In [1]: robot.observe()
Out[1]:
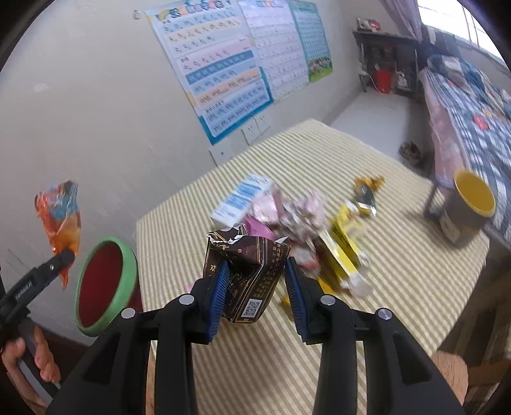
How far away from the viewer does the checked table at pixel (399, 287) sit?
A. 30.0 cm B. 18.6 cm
B.
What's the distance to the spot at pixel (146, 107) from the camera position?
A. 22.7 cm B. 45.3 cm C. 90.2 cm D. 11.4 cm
B.
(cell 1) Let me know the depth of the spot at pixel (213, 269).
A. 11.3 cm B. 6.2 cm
A.
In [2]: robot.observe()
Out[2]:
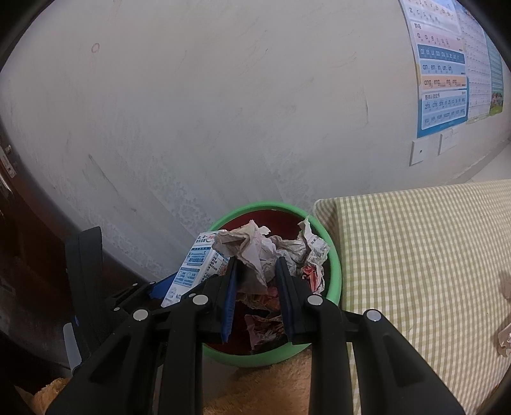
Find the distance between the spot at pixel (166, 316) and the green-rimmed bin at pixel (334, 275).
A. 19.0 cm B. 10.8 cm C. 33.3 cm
A.
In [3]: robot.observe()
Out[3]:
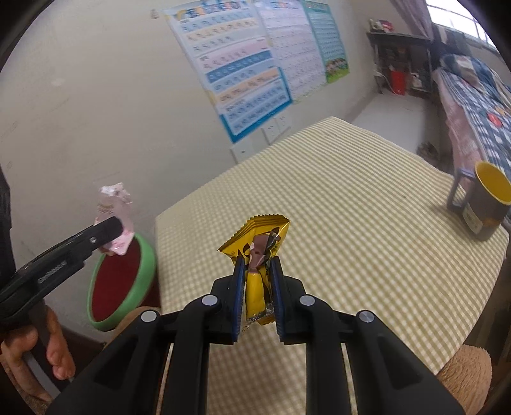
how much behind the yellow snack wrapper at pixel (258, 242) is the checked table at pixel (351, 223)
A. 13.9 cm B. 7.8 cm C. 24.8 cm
A.
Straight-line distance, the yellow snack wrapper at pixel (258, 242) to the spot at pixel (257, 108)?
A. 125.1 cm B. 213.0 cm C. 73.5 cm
C.
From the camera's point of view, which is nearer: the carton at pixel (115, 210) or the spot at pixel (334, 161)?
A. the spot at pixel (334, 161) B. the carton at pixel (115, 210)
B.
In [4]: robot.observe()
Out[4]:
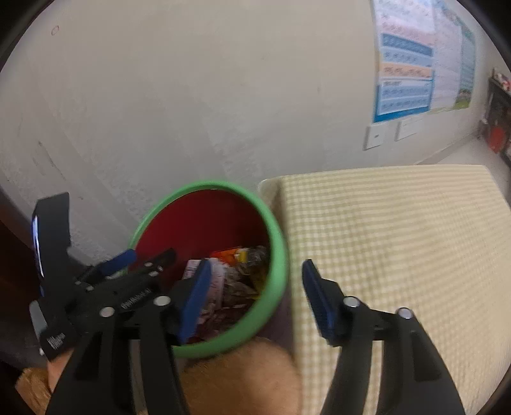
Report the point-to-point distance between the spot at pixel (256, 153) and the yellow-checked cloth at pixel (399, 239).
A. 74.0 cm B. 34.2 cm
B.
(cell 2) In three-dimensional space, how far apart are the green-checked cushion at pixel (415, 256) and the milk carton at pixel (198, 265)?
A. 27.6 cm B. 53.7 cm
A.
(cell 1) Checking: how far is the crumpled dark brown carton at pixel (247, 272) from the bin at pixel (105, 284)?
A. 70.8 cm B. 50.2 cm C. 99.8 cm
B.
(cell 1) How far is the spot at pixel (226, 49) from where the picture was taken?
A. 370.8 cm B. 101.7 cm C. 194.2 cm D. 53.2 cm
D.
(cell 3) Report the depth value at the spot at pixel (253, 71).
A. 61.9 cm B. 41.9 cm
A.
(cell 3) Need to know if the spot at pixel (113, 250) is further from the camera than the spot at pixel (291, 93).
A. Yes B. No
B.
